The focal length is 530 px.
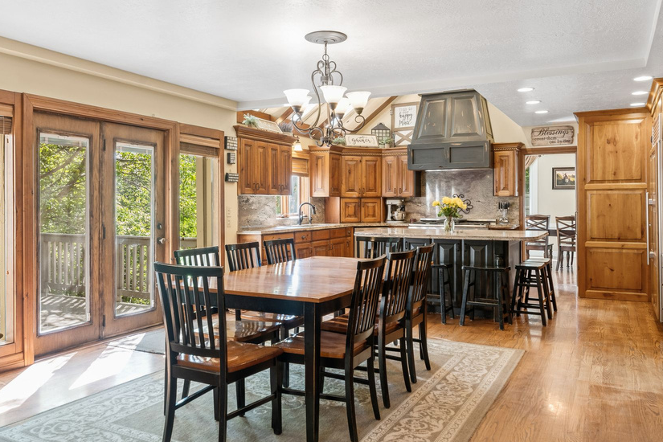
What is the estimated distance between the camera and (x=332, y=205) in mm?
9457

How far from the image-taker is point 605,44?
4.00 m

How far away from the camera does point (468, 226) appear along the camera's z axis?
28.7ft

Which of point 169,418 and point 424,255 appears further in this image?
point 424,255

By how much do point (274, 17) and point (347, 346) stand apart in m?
2.05

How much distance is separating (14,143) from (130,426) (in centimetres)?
232

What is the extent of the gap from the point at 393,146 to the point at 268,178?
129 inches

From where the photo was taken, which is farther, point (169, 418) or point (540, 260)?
point (540, 260)

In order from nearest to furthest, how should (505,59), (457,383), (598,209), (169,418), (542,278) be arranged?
(169,418), (457,383), (505,59), (542,278), (598,209)

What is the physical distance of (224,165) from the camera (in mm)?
6004

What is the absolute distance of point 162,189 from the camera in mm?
5176

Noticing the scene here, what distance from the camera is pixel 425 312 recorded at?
384 cm

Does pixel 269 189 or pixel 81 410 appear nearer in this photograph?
pixel 81 410

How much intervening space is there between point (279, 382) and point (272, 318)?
2.75 ft

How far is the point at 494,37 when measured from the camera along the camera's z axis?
12.5ft

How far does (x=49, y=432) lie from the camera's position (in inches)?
107

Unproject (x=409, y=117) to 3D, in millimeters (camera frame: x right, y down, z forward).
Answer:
(1440, -1918, 9952)

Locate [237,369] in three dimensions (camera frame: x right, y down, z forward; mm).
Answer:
(-451, 710, 2523)

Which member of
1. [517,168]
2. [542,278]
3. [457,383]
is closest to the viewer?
[457,383]

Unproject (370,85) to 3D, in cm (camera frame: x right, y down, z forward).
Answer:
(38, -133, 523)

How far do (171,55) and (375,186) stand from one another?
580 centimetres

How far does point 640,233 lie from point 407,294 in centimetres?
448

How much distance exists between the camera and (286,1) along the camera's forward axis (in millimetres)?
3041
